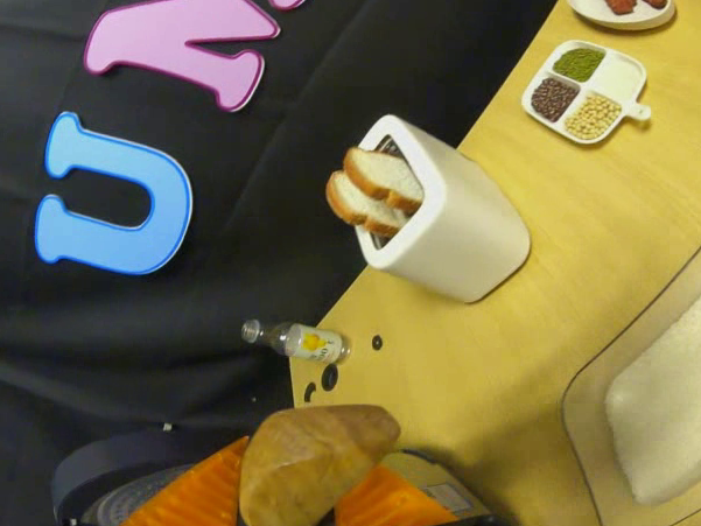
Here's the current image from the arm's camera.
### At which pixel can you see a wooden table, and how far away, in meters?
(524, 335), 0.38 m

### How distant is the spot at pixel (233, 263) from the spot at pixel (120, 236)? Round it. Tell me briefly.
Looks like 0.24 m.

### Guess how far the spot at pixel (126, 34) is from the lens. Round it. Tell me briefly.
0.41 m or so.

